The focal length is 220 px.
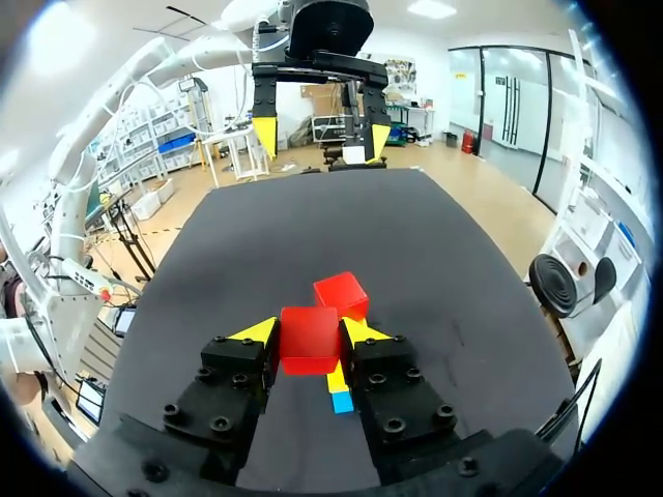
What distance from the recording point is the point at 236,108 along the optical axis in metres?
3.450

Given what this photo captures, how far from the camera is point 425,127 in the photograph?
370.0 centimetres

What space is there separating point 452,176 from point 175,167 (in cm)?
511.1

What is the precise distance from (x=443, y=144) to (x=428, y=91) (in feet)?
3.937

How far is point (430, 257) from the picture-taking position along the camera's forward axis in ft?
1.074

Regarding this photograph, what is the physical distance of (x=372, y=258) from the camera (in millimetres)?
342

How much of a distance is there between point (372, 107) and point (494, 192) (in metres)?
2.969

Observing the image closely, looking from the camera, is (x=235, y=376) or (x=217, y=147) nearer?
(x=235, y=376)

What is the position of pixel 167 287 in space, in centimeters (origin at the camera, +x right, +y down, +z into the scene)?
(-26.6, 8.2, 31.7)

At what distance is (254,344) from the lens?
76 millimetres

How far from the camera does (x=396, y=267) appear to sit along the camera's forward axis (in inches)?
12.61

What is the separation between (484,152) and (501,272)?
14.465ft

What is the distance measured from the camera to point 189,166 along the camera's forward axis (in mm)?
3844

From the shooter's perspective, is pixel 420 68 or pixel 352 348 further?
pixel 420 68

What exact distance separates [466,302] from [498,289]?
76mm

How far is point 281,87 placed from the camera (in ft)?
10.716

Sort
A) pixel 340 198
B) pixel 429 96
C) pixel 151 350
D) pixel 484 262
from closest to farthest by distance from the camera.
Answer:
1. pixel 151 350
2. pixel 484 262
3. pixel 340 198
4. pixel 429 96

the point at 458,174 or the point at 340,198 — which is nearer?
the point at 340,198

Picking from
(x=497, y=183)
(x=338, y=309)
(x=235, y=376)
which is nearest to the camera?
(x=235, y=376)

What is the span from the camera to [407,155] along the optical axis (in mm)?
3098

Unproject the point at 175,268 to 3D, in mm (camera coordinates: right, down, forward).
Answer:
(-271, 53, 355)

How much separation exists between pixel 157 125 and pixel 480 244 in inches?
205.05

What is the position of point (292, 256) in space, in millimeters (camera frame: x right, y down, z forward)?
(-41, 25, 360)
